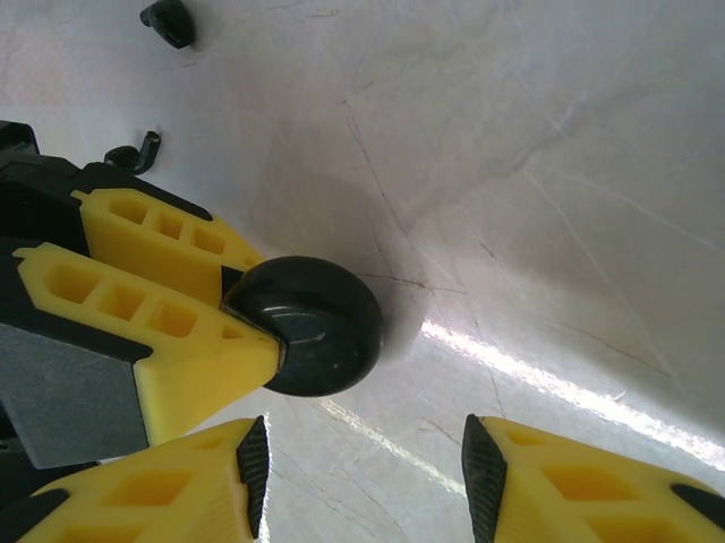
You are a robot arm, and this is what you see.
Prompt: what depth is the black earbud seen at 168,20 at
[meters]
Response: Approximately 0.159 meters.

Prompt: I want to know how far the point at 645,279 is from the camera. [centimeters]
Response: Around 9.3 centimeters.

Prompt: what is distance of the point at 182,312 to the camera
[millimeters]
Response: I'd say 112 millimeters.

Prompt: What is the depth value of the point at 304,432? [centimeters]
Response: That's 18.5 centimeters.

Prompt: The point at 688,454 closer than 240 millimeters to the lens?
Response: yes

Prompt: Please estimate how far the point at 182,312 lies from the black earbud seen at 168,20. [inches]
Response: 4.5 inches

